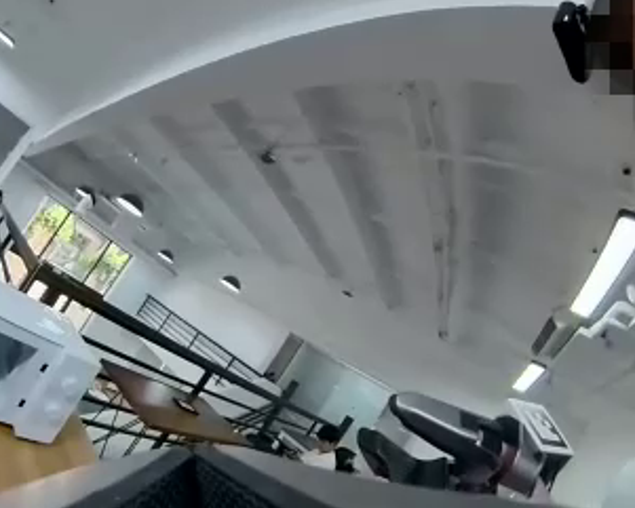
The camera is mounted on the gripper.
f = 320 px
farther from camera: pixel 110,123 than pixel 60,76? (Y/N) N.
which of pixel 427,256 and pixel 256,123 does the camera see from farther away Pixel 427,256.
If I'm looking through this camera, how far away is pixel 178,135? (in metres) 4.35 m.
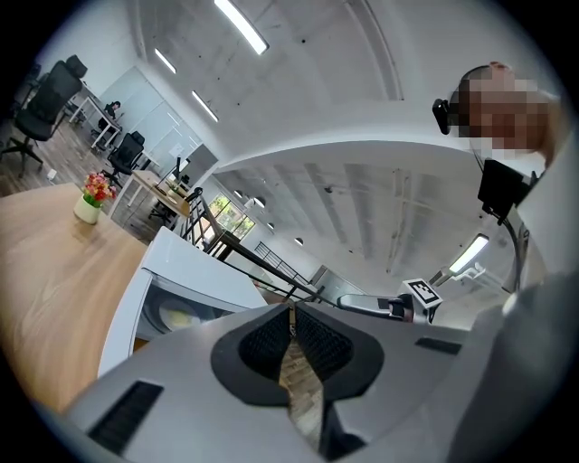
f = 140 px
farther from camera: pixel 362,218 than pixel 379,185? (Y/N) Y.
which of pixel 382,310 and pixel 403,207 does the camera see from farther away Pixel 403,207.
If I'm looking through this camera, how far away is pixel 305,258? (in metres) 7.05 m.
